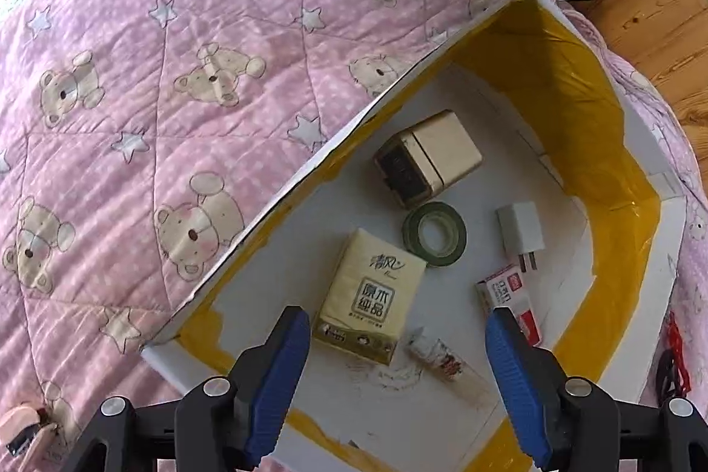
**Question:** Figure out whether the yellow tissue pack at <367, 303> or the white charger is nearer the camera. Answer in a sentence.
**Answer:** Comparing the white charger with the yellow tissue pack at <367, 303>, the nearer to the camera is the yellow tissue pack.

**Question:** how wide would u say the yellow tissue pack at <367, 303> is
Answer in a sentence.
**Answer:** The yellow tissue pack at <367, 303> measures 5 centimeters across.

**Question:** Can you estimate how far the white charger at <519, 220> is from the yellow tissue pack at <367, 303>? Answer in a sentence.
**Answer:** The Euclidean distance from the yellow tissue pack at <367, 303> to the white charger at <519, 220> measures 14 centimeters.

